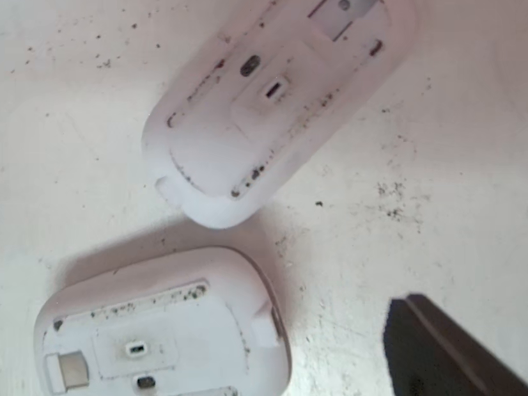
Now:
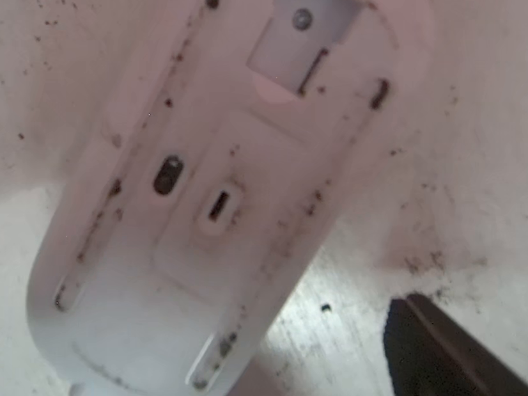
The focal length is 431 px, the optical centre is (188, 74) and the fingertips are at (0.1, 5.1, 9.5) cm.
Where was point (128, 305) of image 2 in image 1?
[208, 133]
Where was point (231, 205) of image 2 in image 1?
[280, 91]
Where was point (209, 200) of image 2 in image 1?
[269, 85]
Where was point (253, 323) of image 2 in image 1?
[275, 164]
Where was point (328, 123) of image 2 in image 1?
[345, 57]
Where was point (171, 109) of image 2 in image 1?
[262, 28]
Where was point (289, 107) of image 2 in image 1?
[325, 44]
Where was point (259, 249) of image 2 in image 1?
[289, 119]
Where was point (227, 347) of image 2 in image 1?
[257, 174]
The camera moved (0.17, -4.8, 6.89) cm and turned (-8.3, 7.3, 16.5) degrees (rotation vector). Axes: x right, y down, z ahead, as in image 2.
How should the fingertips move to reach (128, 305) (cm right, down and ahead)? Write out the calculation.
Same point in image 1: (208, 133)
Lens distortion: small
Without the rotation = (208, 133) rotated by (8.3, -7.3, -16.5) degrees = (161, 71)
Disparity in y = 71 − 305 = -234 px
Pixels from centre = 71 − 74 = -3 px
Depth = (focal length × move down − pixels from centre × move ahead) ÷ disparity = (431 × (-4.8) − (-3) × 6.89) ÷ (-234) = (-2068.8 − (-20.67)) ÷ (-234) = -2048.13 ÷ (-234) = 8.8 cm
Right of the camera ≈ -1.2 cm
Down from the camera ≈ 4.4 cm
Offset = (right, down, depth) − fingertips = (-1.2, 4.4, 8.8) − (0.1, 5.1, 9.5) = (-1.3, -0.7, -0.7) cm
Would the fingertips close on that exact spot? yes
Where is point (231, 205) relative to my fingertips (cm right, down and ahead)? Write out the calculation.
Same point in image 1: (280, 91)
Lens distortion: small
Without the rotation = (280, 91) rotated by (8.3, -7.3, -16.5) degrees = (217, 11)
Disparity in y = 11 − 205 = -194 px
Pixels from centre = 11 − 74 = -63 px
Depth = (focal length × move down − pixels from centre × move ahead) ÷ disparity = (431 × (-4.8) − (-63) × 6.89) ÷ (-194) = (-2068.8 − (-434.07)) ÷ (-194) = -1634.73 ÷ (-194) = 8.4 cm
Right of the camera ≈ 0.8 cm
Down from the camera ≈ 2.4 cm
Offset = (right, down, depth) − fingertips = (0.8, 2.4, 8.4) − (0.1, 5.1, 9.5) = (0.7, -2.7, -1.1) cm
Would the fingertips close on that exact spot? no
